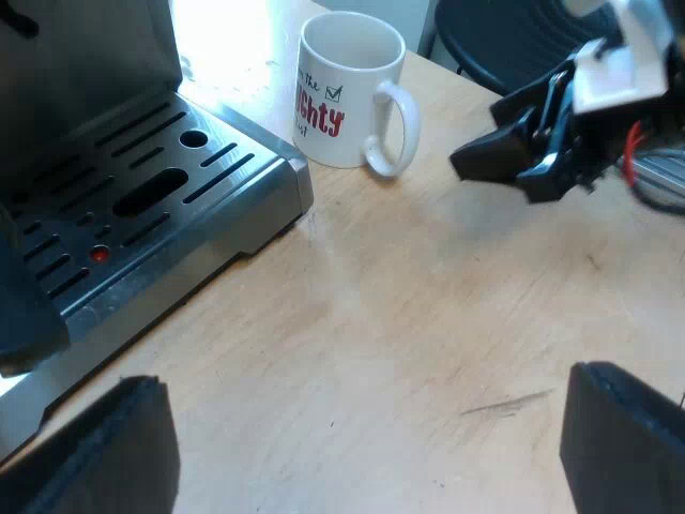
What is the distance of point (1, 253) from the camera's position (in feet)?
0.634

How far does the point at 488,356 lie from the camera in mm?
434

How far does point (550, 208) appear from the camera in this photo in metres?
0.543

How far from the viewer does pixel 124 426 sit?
9.7 centimetres

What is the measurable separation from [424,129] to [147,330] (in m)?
0.313

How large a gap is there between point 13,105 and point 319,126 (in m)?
0.214

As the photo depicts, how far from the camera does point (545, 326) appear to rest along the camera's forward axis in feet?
1.503

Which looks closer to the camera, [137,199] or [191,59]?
[137,199]

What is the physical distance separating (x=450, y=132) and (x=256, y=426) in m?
0.337

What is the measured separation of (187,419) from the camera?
37.4 centimetres

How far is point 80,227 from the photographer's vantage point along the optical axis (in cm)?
38.0

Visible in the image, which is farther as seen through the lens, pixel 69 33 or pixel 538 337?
pixel 538 337

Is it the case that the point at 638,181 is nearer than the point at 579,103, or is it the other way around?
the point at 579,103

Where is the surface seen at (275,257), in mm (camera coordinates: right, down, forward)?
(-54, -11, 462)

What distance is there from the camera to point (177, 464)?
124mm

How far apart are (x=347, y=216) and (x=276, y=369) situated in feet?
0.487

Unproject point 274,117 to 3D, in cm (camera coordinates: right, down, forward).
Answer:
(-6.6, -13.6, 56.5)

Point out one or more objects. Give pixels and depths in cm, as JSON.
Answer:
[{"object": "mug", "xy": [348, 90], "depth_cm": 47.3}, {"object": "tray", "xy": [161, 203], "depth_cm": 40.1}, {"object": "table", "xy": [428, 321], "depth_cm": 44.5}]
